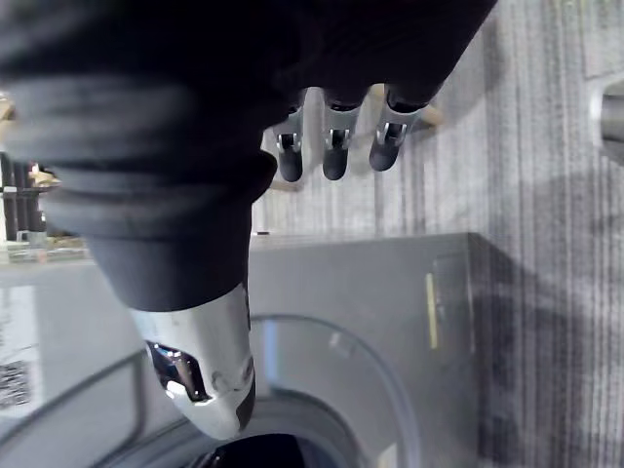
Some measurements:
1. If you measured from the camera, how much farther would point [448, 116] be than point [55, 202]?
44 centimeters
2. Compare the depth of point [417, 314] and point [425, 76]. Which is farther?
Point [417, 314]
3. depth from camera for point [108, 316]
15 centimeters
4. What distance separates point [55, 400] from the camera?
14 centimeters
